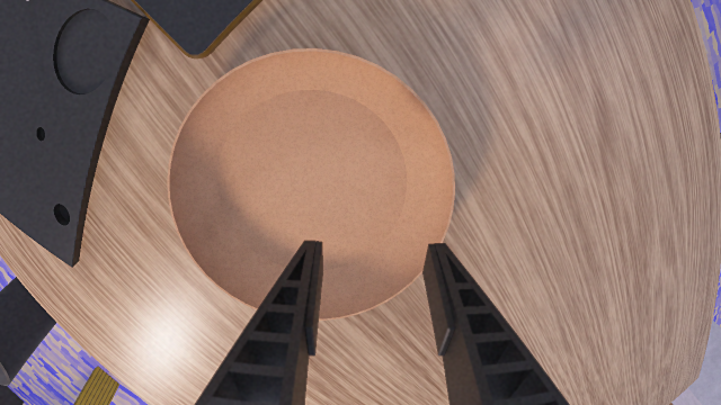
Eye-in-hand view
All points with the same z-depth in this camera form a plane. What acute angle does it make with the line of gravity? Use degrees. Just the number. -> 68
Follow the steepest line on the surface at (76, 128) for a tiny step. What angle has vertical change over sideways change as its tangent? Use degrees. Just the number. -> 0
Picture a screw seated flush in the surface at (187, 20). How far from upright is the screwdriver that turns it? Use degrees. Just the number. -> 0
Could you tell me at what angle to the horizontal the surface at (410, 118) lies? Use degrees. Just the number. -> 45
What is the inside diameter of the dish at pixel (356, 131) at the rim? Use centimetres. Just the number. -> 14
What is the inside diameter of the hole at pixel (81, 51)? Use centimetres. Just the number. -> 5
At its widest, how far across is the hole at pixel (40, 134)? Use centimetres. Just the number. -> 1
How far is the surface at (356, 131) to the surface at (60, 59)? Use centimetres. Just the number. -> 18
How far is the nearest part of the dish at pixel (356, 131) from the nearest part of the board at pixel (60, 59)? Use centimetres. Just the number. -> 5
